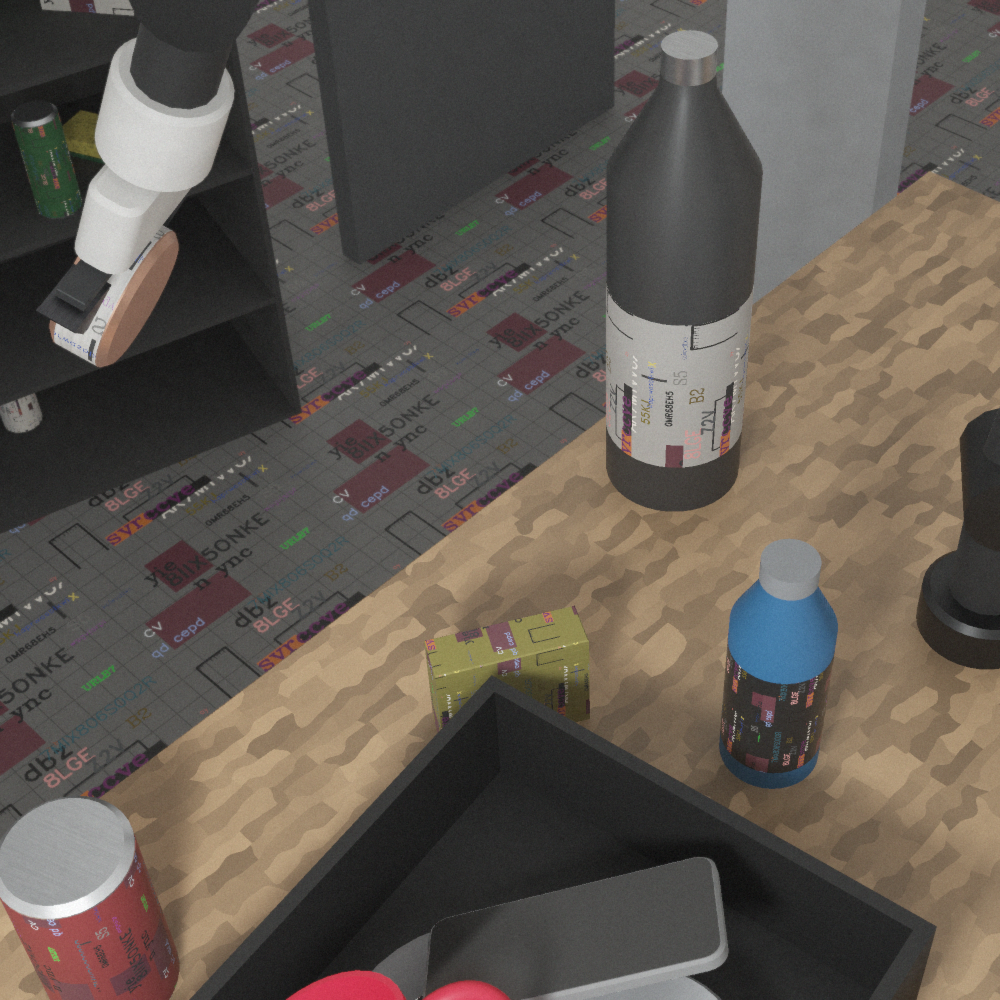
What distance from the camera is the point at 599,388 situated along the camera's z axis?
2322 millimetres

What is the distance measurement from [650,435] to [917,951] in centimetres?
37.6

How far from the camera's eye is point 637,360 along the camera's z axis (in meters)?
0.986

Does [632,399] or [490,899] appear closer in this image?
[490,899]

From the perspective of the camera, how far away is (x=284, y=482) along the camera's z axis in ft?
7.276

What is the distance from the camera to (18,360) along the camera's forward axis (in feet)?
6.873

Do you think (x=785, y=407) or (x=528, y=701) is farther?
(x=785, y=407)

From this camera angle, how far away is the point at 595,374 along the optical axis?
7.688ft

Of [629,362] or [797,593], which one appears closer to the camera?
[797,593]

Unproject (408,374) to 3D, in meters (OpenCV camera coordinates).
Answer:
(-0.131, -0.180, 2.362)

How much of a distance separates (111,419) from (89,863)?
161.8cm

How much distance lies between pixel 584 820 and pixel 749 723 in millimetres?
105

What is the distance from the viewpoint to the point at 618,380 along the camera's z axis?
39.87 inches

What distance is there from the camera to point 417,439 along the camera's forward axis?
2.265m

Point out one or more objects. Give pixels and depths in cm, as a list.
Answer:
- can (86, 903): 74.4 cm

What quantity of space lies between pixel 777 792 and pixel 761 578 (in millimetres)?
152

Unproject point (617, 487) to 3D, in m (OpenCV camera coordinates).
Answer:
(0.077, -0.008, 1.080)

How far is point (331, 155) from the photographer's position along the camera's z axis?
2.427 metres
